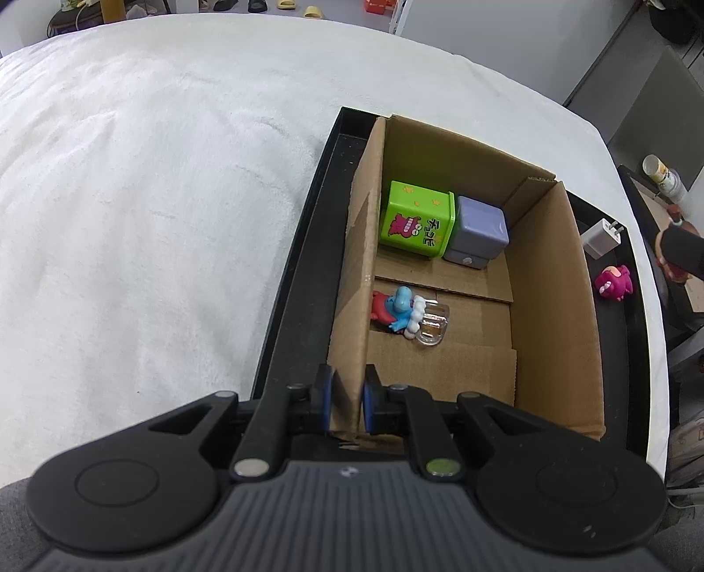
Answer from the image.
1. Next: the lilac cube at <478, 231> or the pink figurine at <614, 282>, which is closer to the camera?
the lilac cube
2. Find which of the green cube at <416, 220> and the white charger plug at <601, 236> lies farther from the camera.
the white charger plug
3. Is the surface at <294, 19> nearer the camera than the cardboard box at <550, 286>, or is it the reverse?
the cardboard box at <550, 286>
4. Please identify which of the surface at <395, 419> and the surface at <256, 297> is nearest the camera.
the surface at <395, 419>
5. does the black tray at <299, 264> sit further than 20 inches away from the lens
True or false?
false
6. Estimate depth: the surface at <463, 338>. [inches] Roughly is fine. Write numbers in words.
nine inches
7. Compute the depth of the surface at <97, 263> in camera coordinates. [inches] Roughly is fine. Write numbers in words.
eight inches
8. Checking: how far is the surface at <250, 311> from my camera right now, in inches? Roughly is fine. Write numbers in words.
nine inches
